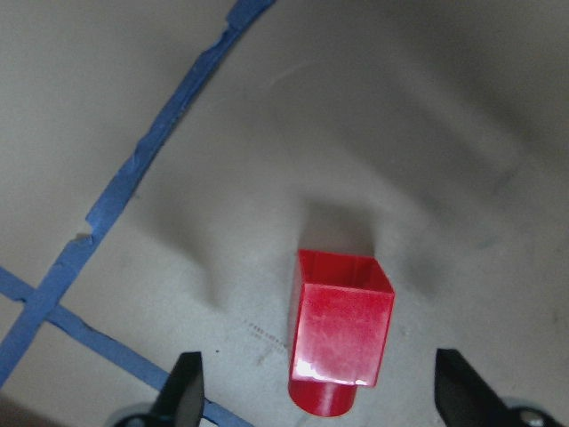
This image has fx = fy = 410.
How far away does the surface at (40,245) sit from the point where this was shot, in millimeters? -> Roughly 160 millimeters.
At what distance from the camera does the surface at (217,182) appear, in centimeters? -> Roughly 15.5 centimeters.
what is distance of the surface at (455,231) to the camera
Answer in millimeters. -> Somewhere near 163 millimeters.
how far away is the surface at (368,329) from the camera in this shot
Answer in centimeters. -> Estimated at 13.8 centimeters.
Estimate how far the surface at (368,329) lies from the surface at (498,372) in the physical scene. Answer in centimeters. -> The distance is about 8.5 centimeters.
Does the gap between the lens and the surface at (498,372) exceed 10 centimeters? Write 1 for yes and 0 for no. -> 1
